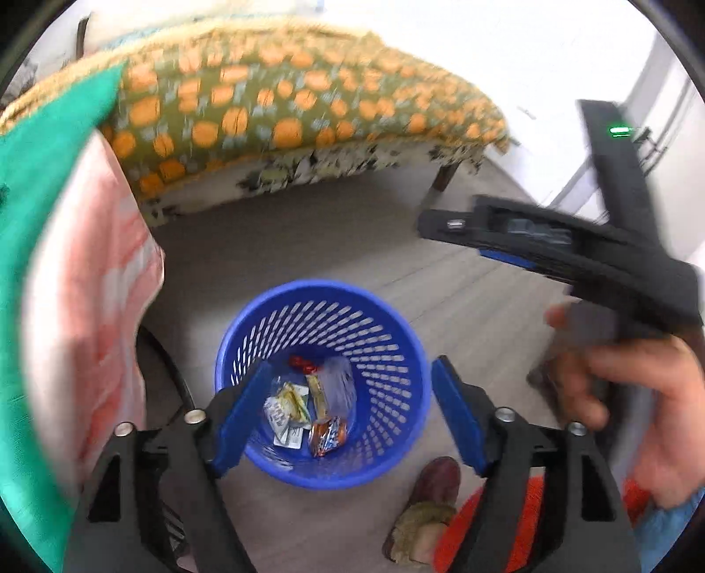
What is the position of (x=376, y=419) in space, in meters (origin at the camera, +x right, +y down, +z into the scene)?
(0.039, 0.198, 0.396)

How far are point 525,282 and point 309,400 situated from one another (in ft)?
2.960

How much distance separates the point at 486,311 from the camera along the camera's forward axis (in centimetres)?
75.6

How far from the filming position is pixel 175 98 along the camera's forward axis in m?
0.252

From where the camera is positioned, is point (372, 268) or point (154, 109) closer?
point (154, 109)

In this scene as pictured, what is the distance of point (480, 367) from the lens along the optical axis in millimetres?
645

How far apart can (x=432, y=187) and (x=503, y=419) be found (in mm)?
1137

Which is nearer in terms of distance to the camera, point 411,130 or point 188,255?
point 411,130

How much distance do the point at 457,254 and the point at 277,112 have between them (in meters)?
0.711

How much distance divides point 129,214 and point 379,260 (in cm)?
61.5

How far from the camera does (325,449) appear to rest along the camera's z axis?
1.348ft

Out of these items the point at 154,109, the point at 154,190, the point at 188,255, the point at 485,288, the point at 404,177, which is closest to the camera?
the point at 154,109

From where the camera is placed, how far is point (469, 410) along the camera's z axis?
0.247ft

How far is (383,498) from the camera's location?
42.8 centimetres

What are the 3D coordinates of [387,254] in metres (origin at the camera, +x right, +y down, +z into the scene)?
(0.103, -0.117, 0.765)

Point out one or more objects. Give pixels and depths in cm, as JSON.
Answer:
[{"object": "blue basket", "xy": [324, 384], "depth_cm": 46.3}, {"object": "orange wrapper", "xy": [328, 434], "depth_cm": 42.2}, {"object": "slipper", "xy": [430, 507], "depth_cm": 36.1}]

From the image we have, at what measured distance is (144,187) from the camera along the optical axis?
0.951 feet

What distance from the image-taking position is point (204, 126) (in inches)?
11.40
